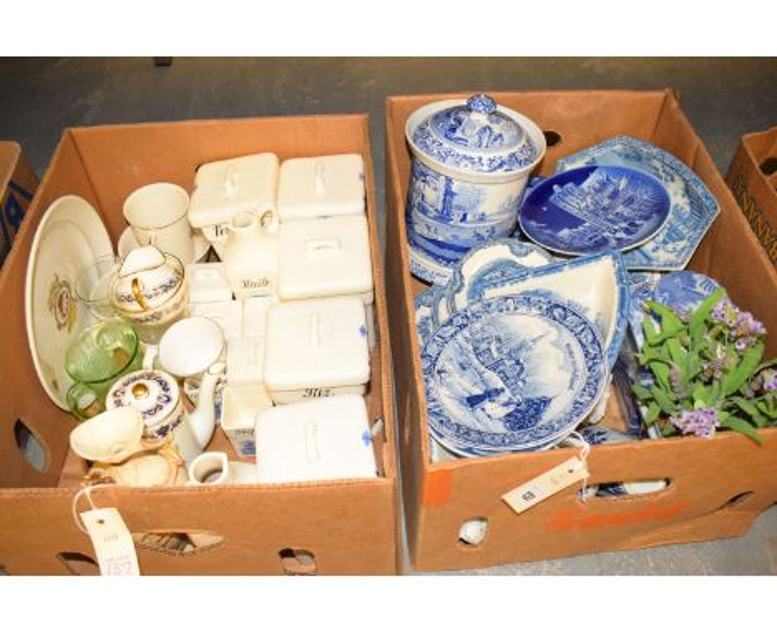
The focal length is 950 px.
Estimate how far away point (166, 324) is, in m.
1.256
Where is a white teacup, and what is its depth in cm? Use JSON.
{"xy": [161, 219], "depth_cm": 140.5}
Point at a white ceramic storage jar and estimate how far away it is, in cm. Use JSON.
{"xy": [316, 349], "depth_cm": 115.9}
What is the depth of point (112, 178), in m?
1.418
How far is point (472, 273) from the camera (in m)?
1.251
